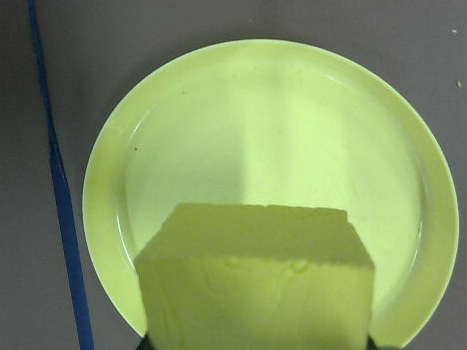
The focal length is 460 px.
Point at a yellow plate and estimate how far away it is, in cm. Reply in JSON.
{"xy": [282, 122], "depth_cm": 23.0}
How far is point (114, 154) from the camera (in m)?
0.242
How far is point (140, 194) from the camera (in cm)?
25.3
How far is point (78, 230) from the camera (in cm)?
27.3
